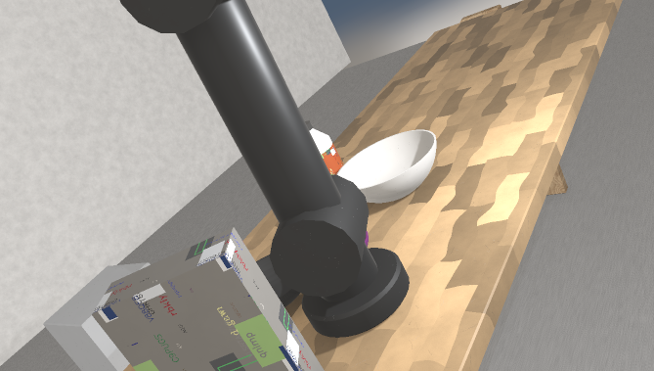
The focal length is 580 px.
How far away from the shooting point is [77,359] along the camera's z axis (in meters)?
2.082

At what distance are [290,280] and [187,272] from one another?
0.175 m

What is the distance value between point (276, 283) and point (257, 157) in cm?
32.2

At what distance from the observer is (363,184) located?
41.08 inches

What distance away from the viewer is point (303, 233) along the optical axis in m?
0.661

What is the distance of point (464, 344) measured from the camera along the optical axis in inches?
24.06

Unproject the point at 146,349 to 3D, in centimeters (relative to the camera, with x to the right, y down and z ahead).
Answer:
(-18.7, 17.0, 58.6)

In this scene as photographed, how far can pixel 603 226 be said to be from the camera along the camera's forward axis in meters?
2.056

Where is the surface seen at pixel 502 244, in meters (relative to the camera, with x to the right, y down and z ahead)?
(0.220, 0.074, 0.731)

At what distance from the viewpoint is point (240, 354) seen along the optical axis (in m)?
0.587

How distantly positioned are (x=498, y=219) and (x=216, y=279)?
41.1 centimetres

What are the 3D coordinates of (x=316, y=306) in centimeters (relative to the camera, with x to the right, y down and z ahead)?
(-1.4, 15.6, 73.7)

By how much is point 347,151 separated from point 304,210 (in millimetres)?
637

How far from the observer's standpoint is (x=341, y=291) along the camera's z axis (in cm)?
69.2

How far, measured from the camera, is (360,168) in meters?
1.062

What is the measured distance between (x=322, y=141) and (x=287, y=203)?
43.2 centimetres

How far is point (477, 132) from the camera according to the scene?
3.460 ft
